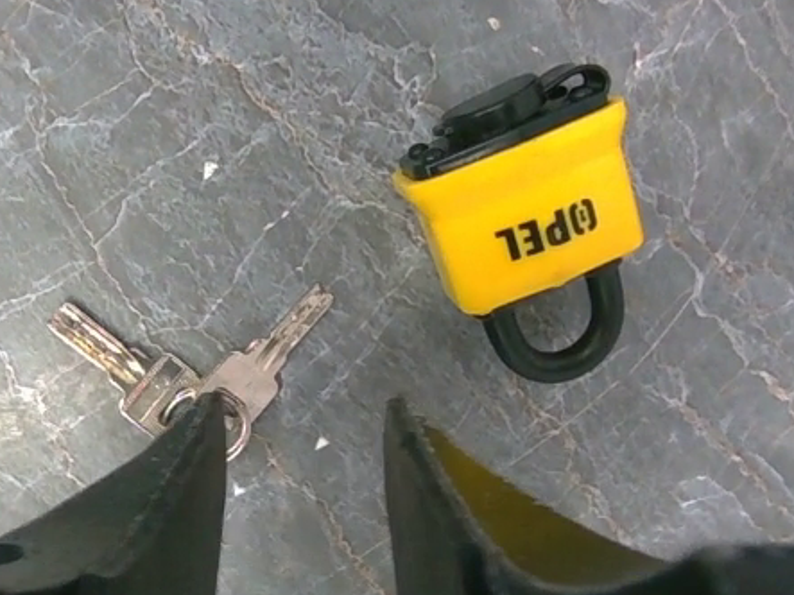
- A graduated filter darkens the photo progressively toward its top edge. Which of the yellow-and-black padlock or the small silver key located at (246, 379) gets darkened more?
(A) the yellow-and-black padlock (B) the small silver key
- A
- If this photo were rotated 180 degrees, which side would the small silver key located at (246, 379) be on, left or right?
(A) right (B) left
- A
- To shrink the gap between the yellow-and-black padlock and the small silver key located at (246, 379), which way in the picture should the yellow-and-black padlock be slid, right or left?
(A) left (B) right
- A
